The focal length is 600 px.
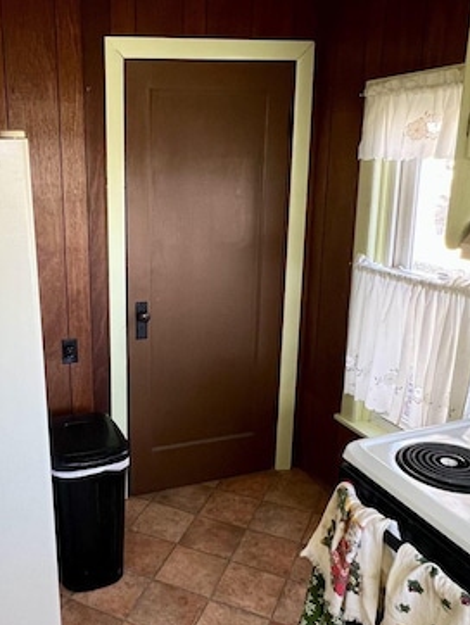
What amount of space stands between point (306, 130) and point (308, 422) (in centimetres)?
150

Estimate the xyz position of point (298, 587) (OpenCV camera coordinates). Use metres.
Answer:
(0.23, 1.13, 2.57)

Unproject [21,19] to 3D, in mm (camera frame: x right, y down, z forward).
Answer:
(-893, -1218, 2348)

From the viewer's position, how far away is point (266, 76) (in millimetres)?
2857

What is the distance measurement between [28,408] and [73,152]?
4.10 feet

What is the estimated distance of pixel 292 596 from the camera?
251 cm

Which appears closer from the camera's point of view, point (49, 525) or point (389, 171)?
point (49, 525)

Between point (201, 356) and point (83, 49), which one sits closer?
point (83, 49)

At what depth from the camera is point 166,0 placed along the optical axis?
2584 millimetres

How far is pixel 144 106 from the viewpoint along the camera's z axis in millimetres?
2639

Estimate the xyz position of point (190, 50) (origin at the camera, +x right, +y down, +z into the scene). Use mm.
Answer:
(-220, -1171, 2667)

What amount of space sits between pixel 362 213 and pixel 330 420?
1039 millimetres

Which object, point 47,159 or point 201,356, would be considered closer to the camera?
point 47,159

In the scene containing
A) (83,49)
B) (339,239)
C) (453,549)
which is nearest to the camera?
(453,549)

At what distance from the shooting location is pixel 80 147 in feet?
8.38

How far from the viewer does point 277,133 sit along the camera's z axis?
2.95 metres

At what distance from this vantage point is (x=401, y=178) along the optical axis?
256cm

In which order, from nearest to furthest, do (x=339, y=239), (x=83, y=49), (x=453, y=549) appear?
(x=453, y=549) → (x=83, y=49) → (x=339, y=239)

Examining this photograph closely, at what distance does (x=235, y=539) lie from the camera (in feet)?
9.33

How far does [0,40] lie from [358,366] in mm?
2094

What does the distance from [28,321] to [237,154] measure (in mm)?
1502

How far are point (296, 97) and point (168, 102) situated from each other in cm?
63

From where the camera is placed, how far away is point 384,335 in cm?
270
